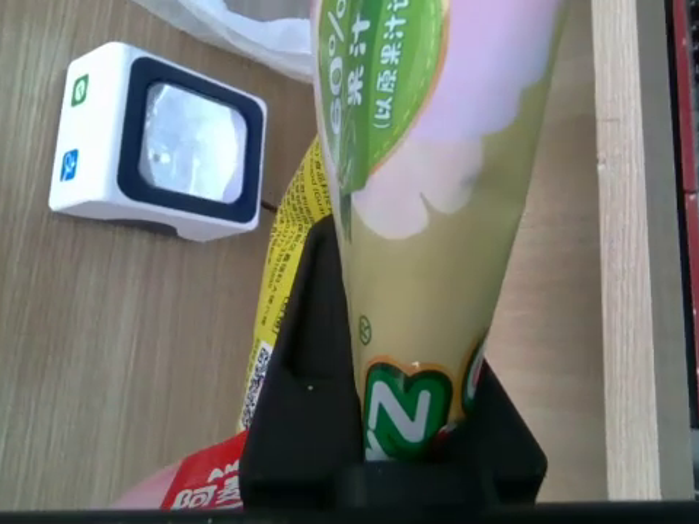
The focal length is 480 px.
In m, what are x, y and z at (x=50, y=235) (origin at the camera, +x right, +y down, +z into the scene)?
(-0.170, -0.015, 0.255)

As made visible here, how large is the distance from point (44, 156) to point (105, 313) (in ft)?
0.320

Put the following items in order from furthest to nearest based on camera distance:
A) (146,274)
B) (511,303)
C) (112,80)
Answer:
1. (511,303)
2. (146,274)
3. (112,80)

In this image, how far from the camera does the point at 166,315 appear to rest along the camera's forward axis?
1.005ft

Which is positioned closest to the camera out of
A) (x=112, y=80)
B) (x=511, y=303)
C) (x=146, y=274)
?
(x=112, y=80)

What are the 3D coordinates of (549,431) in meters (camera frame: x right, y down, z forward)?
(0.167, 0.143, 0.410)

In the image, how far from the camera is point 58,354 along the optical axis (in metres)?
0.258

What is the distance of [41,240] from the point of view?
252 mm

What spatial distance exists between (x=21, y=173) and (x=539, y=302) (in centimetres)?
41.2

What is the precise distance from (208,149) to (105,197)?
6.3 centimetres

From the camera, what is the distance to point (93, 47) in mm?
273

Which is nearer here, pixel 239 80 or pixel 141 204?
pixel 141 204

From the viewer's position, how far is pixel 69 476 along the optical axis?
10.26 inches

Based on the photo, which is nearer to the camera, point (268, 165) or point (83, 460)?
point (83, 460)

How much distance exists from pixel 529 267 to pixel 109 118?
1.227ft

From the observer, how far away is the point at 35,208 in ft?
0.817

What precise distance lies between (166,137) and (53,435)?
180mm

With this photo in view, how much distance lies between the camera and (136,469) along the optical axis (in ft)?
0.951

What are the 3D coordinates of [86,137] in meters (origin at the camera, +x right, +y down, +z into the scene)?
(-0.138, -0.065, 0.236)

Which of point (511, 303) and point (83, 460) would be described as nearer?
point (83, 460)

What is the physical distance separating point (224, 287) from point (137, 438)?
11.5cm

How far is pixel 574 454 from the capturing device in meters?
0.391

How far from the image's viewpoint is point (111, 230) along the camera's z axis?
280 millimetres
